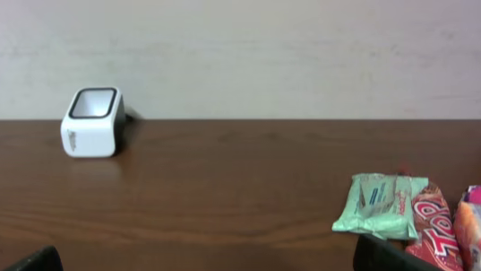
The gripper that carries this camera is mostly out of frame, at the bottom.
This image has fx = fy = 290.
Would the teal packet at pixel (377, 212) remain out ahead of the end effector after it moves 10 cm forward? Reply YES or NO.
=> YES
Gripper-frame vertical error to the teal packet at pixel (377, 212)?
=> down by 11.2 cm
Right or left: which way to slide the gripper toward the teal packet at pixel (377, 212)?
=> right
